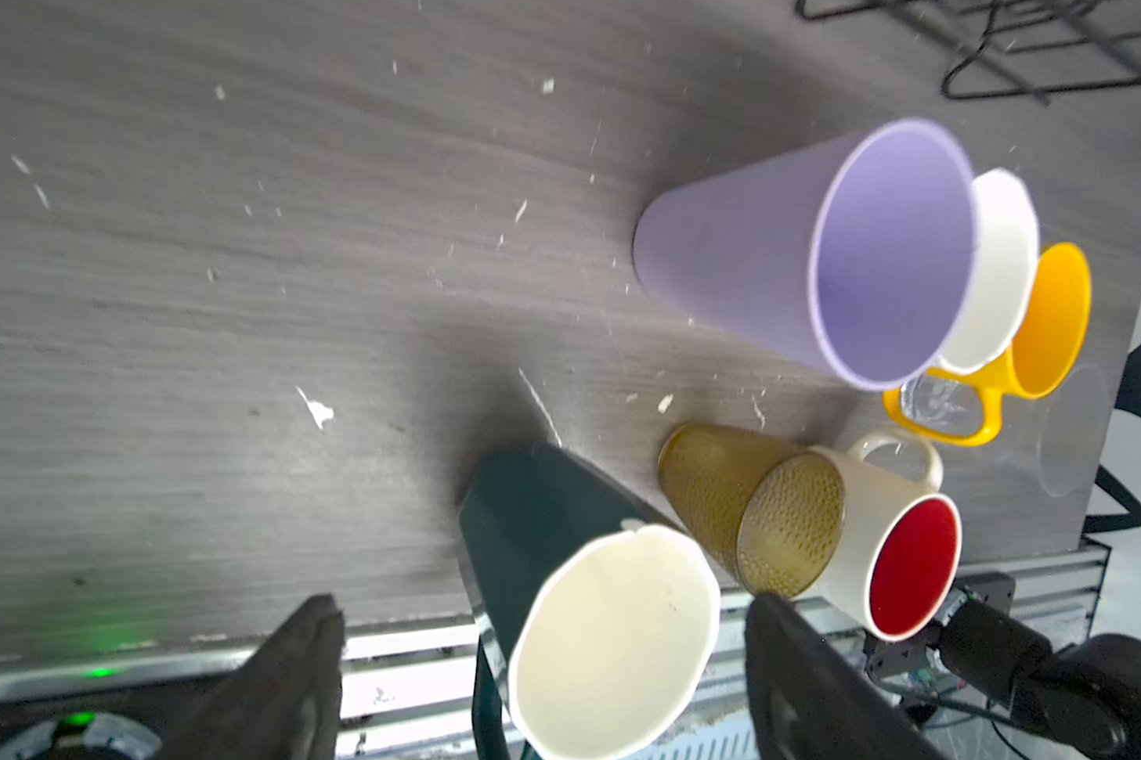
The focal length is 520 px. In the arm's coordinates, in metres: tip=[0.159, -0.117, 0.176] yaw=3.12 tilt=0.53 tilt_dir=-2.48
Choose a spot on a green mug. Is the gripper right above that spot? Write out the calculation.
Green mug: pixel (583, 649)
Spot straight below the gripper: (388, 401)
Gap right in the picture ~ 0.059 m
Gap up in the picture ~ -0.082 m
Picture right, in the arm's axes = (cos(yaw), sin(yaw)) = (cos(3.12), sin(3.12)) = (-1.000, 0.022)
Picture up, in the arm's axes = (-sin(yaw), cos(yaw)) = (-0.022, -1.000)
Move = gap right * picture right + gap up * picture up = 0.059 * (-1.000, 0.022) + (-0.082) * (-0.022, -1.000) = (-0.057, 0.083) m
New position = tip + move = (0.159, -0.117) + (-0.057, 0.083) = (0.102, -0.034) m
Distance to move = sqrt((-0.057)**2 + 0.083**2) = 0.101 m
Lined up (within 0.02 m)? 0.101 >= 0.02, so no
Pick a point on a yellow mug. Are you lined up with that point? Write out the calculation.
Yellow mug: pixel (1038, 358)
Spot straight below the gripper: (388, 401)
Gap right in the picture ~ 0.377 m
Gap up in the picture ~ -0.002 m
Picture right, in the arm's axes = (cos(yaw), sin(yaw)) = (cos(3.12), sin(3.12)) = (-1.000, 0.022)
Picture up, in the arm's axes = (-sin(yaw), cos(yaw)) = (-0.022, -1.000)
Move = gap right * picture right + gap up * picture up = 0.377 * (-1.000, 0.022) + (-0.002) * (-0.022, -1.000) = (-0.377, 0.010) m
New position = tip + move = (0.159, -0.117) + (-0.377, 0.010) = (-0.218, -0.107) m
Distance to move = sqrt((-0.377)**2 + 0.010**2) = 0.377 m
Lined up (within 0.02 m)? 0.377 >= 0.02, so no
